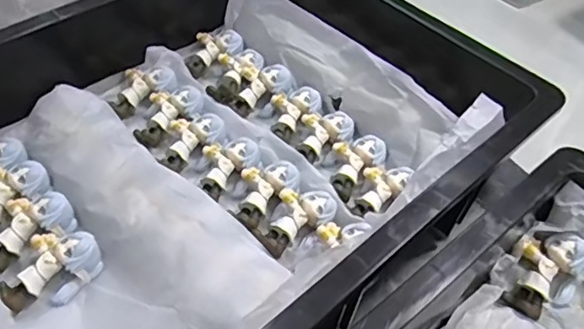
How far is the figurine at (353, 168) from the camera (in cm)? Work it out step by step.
Opposite edges: (345, 141), (345, 202)
Physical span ≈ 4.7 cm
Span in the image = 202 - 141 = 61 px
Focal length ≈ 550 px
Distance = focal length · physical span / span in the image = 550 · 4.7 / 61 = 42.4 cm
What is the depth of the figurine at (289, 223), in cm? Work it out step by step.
Opposite edges: (259, 240), (327, 192)
Physical span ≈ 5.8 cm
Span in the image = √((327 - 259)² + (240 - 192)²) = 83 px
Distance = focal length · physical span / span in the image = 550 · 5.8 / 83 = 38.4 cm
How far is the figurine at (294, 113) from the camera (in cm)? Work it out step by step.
Opposite edges: (272, 131), (318, 92)
Physical span ≈ 5.0 cm
Span in the image = √((318 - 272)² + (131 - 92)²) = 60 px
Distance = focal length · physical span / span in the image = 550 · 5.0 / 60 = 45.8 cm
